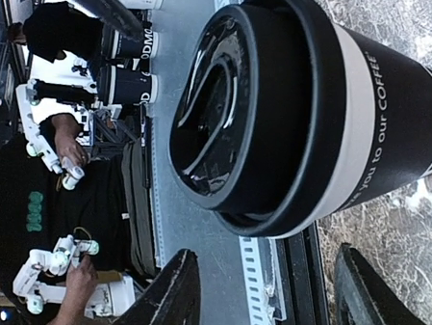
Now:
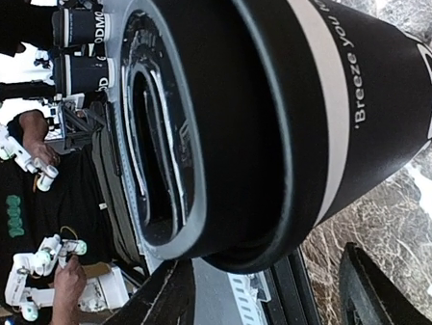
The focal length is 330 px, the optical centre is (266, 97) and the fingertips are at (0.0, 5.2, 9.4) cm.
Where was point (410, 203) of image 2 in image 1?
[430, 232]
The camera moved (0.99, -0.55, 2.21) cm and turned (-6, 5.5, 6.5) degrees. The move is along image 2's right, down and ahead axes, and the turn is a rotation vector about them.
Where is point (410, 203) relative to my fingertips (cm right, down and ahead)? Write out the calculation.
Same point in image 1: (430, 232)
Lens distortion: too large to triangulate
Depth ≈ 15.4 cm
Right of the camera ≈ 7.5 cm
Down from the camera ≈ 5.5 cm
Offset = (right, down, depth) − fingertips = (7.5, 5.5, 15.4) − (0.0, 5.2, 9.4) = (7.5, 0.3, 6.0) cm
Is that point where the fingertips would close? no
